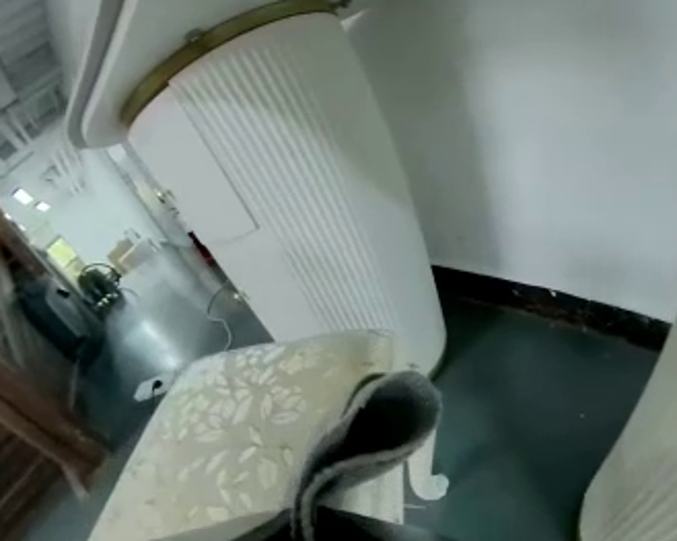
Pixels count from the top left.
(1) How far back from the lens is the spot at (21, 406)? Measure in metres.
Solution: Approximately 0.637 metres.
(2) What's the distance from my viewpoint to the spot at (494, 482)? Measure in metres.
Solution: Approximately 0.428 metres.
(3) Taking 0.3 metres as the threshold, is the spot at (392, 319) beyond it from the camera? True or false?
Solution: True.
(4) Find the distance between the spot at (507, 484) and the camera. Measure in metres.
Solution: Approximately 0.417 metres.
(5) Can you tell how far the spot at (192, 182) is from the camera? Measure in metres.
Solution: Approximately 0.416 metres.
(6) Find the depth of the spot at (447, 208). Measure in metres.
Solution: Approximately 0.747 metres.
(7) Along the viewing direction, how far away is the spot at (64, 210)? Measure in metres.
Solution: Approximately 3.428 metres.
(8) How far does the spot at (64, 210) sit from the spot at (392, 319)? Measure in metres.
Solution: Approximately 4.875 metres.
